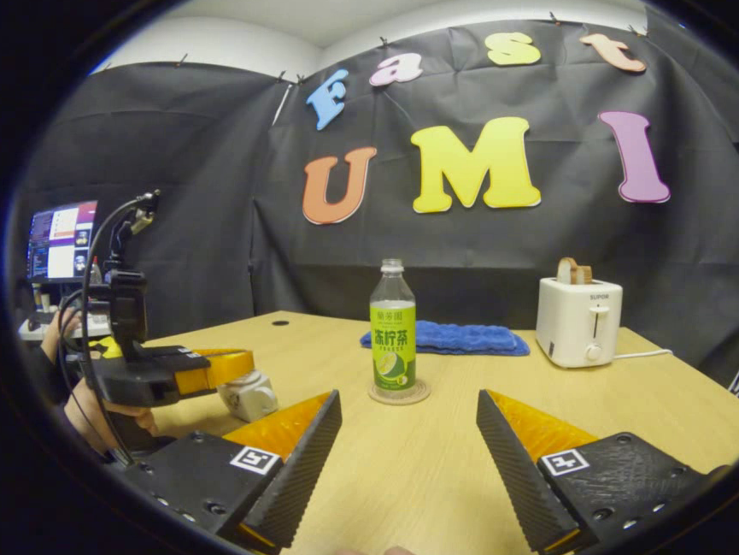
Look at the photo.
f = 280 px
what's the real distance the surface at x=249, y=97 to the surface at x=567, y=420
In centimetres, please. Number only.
180.6
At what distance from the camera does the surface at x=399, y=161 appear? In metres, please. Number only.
0.793
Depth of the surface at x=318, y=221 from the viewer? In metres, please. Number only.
0.955
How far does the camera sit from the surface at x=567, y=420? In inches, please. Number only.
9.0
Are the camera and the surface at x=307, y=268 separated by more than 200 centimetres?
nope
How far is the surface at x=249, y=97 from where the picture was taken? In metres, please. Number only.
1.069
